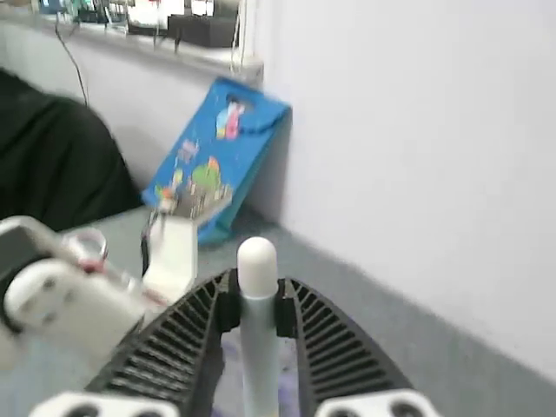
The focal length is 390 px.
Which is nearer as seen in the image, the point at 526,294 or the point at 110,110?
the point at 526,294

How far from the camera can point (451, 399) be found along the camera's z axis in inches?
16.93

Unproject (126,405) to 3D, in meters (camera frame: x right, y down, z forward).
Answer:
(-0.028, 0.035, 0.070)

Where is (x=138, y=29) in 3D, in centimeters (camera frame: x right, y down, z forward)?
(-34.2, -41.5, 91.2)

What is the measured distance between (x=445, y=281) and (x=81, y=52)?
1.16 m

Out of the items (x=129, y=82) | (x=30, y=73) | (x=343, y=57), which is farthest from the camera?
(x=30, y=73)

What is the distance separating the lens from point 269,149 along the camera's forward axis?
0.71 m

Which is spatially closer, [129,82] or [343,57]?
[343,57]

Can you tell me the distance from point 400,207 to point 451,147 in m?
0.11

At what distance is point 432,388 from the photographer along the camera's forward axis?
1.441ft

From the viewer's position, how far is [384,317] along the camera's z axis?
531 mm

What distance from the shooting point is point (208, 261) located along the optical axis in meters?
0.61

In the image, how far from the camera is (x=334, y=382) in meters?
0.08

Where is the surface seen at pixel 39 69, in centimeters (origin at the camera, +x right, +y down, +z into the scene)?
(-88.6, -50.0, 140.9)

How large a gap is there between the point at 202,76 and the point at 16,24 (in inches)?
44.44

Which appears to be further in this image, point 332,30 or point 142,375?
point 332,30

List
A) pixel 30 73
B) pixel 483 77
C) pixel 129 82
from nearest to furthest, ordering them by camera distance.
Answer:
pixel 483 77 → pixel 129 82 → pixel 30 73

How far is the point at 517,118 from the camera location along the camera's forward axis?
43.5 cm

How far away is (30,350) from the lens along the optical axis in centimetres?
43.8

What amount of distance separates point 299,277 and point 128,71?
2.414ft

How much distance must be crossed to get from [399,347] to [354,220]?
20.5cm

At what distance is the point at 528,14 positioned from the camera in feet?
1.32

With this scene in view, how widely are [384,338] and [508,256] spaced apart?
0.18 metres
